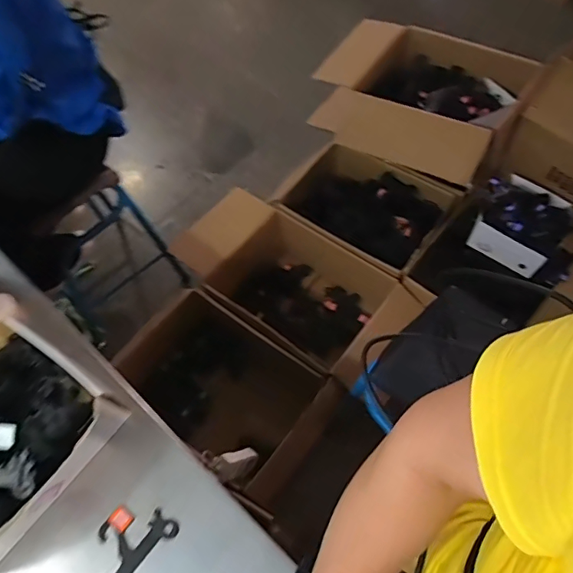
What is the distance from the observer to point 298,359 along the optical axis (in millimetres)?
1140

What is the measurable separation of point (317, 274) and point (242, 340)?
329mm

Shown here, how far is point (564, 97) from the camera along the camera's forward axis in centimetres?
108.9

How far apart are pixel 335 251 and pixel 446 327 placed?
570mm

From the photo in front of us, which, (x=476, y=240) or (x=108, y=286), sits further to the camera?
(x=108, y=286)

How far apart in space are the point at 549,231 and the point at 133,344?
3.504 ft

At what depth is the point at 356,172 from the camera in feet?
4.734

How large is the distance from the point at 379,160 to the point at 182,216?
0.795m

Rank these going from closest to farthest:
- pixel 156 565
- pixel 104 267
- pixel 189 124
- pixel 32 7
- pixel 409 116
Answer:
pixel 156 565, pixel 32 7, pixel 409 116, pixel 104 267, pixel 189 124

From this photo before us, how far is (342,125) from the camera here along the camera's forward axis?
134.3 cm

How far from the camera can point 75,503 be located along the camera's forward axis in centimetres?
56.9

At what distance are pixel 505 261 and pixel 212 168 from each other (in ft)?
3.519

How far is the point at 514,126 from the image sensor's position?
46.89 inches

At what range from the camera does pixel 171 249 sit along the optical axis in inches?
52.38

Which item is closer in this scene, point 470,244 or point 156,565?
point 156,565

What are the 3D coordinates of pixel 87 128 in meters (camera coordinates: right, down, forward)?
(-0.405, -0.323, 0.977)

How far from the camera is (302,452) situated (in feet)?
3.443

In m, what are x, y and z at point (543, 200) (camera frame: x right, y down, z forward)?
(0.651, -0.218, 1.164)

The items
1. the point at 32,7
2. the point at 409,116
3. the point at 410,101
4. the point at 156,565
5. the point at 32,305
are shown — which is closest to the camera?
the point at 156,565

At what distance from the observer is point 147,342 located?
1.246m

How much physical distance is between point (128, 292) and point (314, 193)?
2.195 ft

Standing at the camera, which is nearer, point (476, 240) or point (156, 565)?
point (156, 565)

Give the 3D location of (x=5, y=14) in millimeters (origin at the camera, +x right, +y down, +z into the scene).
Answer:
(-437, -424, 751)
